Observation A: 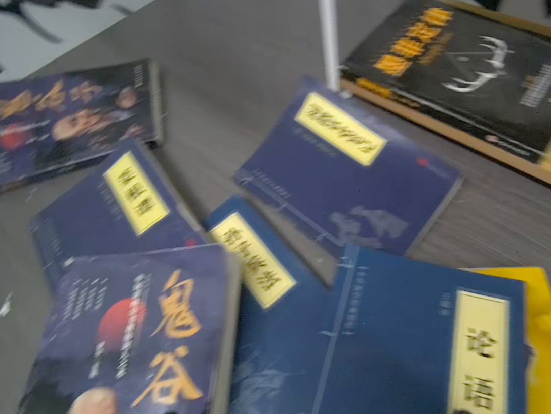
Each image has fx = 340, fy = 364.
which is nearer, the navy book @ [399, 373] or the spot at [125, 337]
In the comparison between the navy book @ [399, 373] and the spot at [125, 337], the closer to the camera is the navy book @ [399, 373].
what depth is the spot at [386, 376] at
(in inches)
The camera is separated from the spot at [386, 376] by 7.9 inches.
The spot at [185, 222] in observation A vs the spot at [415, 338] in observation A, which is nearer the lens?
Of the spot at [185, 222] in observation A and the spot at [415, 338] in observation A, the shallower in depth is the spot at [415, 338] in observation A.
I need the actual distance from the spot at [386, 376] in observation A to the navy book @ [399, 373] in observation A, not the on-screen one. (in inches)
The actual distance between the spot at [386, 376] in observation A and the navy book @ [399, 373] in observation A is close to 0.3 inches.
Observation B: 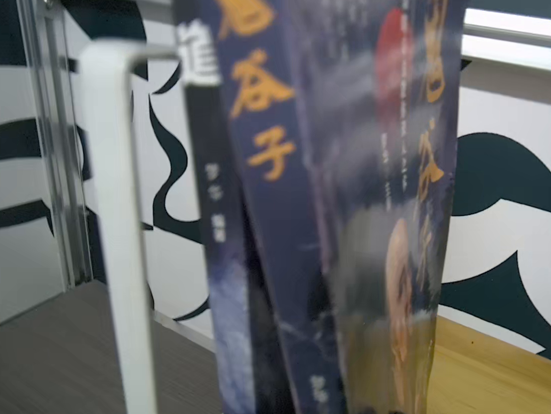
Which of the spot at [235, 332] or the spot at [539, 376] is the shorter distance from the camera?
Between the spot at [235, 332] and the spot at [539, 376], the one that comes first in depth is the spot at [235, 332].
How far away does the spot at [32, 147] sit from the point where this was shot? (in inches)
The spot at [32, 147] is at a depth of 20.6 inches.
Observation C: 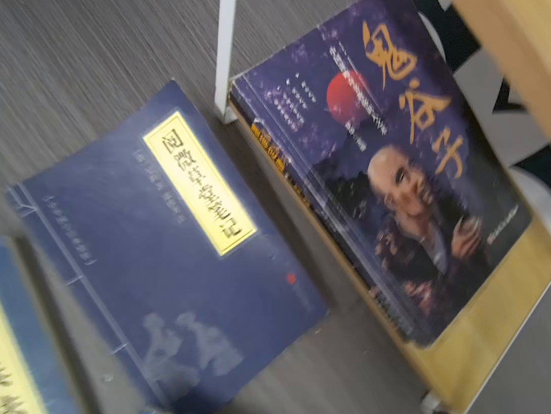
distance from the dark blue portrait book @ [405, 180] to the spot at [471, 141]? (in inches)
Measured point to point, the dark blue portrait book @ [405, 180] and the spot at [471, 141] are 2.8 inches apart.
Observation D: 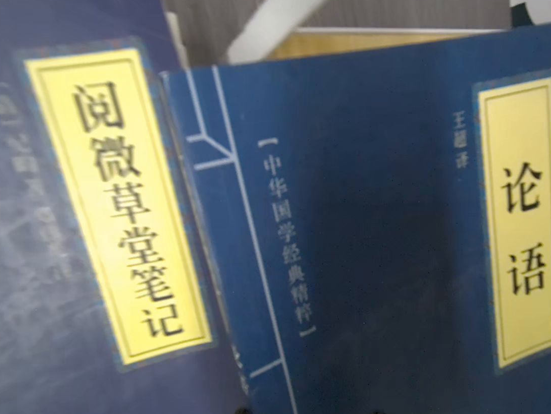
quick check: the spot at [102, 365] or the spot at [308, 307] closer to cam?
Weighing the spot at [102, 365] against the spot at [308, 307] for camera distance, the nearer is the spot at [308, 307].
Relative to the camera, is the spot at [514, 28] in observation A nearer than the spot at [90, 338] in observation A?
No
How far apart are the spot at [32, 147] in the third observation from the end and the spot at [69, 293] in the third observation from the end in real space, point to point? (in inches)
The estimated distance from the spot at [69, 293] in the third observation from the end to the spot at [32, 147] in the third observation from the end is 7.9 inches.
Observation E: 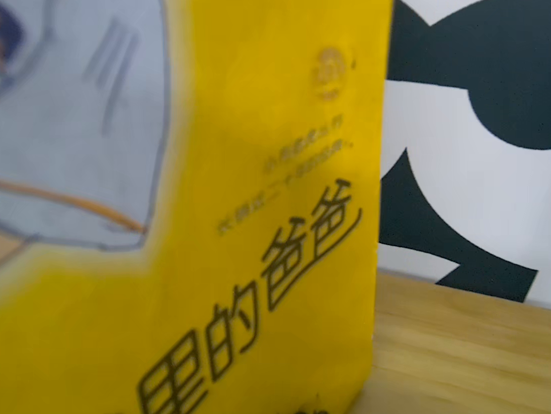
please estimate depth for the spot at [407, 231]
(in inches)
The distance from the camera to the spot at [407, 231] is 10.4 inches.
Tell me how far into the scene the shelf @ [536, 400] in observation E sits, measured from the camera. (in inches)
The range from the camera to the shelf @ [536, 400] in observation E is 4.5 inches.
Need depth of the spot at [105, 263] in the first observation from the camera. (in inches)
The spot at [105, 263] in the first observation has a depth from the camera of 11.6 inches.
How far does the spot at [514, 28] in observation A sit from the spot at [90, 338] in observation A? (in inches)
The segment joining the spot at [90, 338] in observation A and the spot at [514, 28] in observation A has a length of 18.7 inches.
